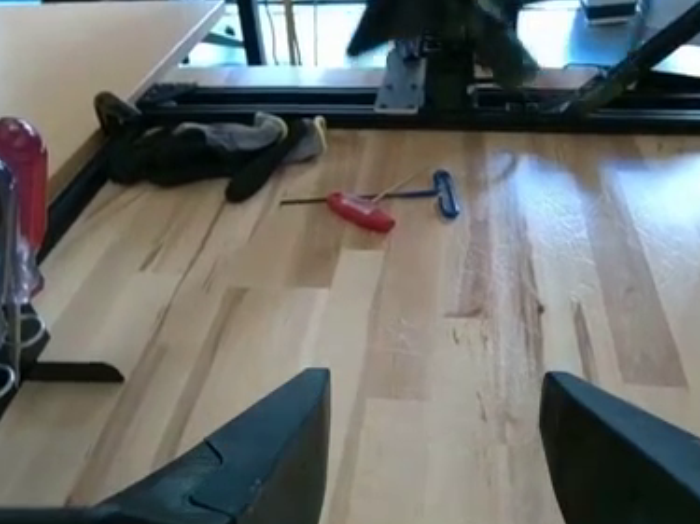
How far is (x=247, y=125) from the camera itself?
0.74 metres

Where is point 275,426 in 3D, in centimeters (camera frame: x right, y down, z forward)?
(-1.0, 2.2, 7.9)

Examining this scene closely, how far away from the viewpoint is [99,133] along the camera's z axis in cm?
77.9

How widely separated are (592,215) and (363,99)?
326 mm

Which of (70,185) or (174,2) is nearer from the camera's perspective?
(70,185)

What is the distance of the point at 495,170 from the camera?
2.088ft

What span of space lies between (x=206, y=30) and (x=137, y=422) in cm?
87.2

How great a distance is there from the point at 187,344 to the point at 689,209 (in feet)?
1.55

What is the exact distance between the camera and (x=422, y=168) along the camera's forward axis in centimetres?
64.9

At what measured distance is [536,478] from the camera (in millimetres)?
362

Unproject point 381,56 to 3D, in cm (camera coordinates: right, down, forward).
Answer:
(4.5, -28.7, 86.0)

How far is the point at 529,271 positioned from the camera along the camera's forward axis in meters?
0.51

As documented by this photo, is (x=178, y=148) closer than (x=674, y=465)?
No

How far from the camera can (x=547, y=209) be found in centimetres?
57.7

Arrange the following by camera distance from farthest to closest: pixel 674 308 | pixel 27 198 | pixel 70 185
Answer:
pixel 70 185
pixel 674 308
pixel 27 198

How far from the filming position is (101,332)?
19.18 inches

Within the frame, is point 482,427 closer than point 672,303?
Yes

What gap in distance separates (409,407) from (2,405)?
283 millimetres

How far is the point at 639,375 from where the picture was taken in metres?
0.42

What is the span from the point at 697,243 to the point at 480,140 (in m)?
0.26

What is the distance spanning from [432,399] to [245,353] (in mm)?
147

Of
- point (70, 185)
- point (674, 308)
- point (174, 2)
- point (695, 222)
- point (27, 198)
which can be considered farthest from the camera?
point (174, 2)

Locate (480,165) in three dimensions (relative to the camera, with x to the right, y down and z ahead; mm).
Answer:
(140, -103, 648)
